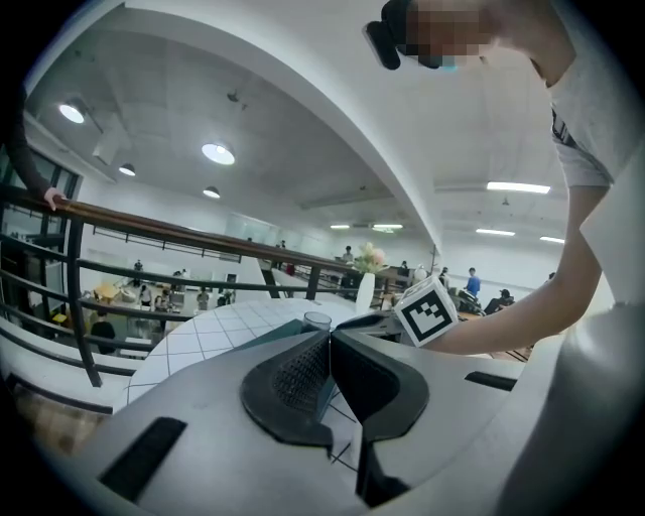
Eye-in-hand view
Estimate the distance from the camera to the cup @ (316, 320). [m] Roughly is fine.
About 0.3 m from the camera.
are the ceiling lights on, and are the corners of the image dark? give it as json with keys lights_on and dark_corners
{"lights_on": true, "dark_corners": true}
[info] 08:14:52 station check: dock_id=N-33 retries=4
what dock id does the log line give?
the dock id in the log is N-33.
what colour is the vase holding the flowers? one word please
white
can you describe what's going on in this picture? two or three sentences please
a gripper with dark jaws is held over a round white tiled table, with a clear cup and a vase of flowers on it. a person in a light short-sleeved top is reaching in from the right, near a white cube with a black and white square pattern. behind the table there's a railing looking out over a big indoor space with people in it.
